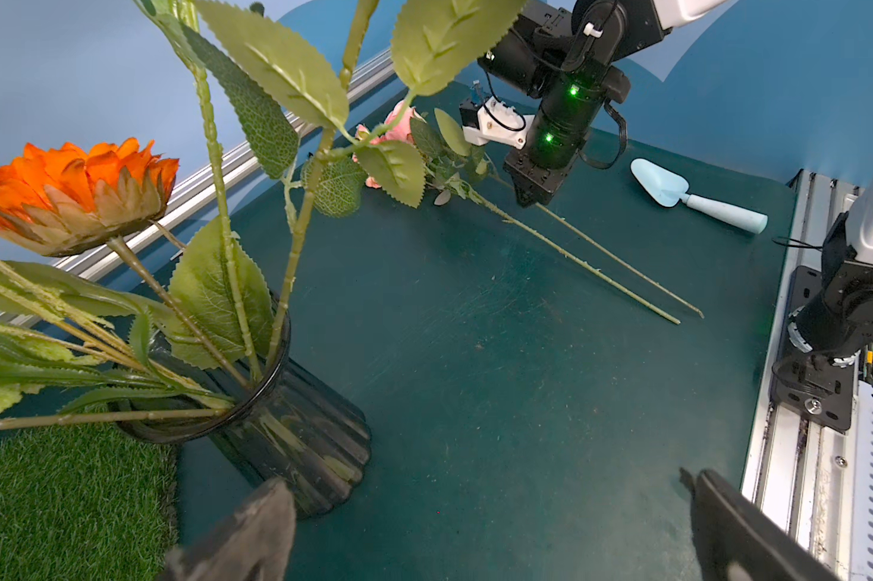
I want to know the distance between the gripper fingertips and the vase.
=> 240 millimetres
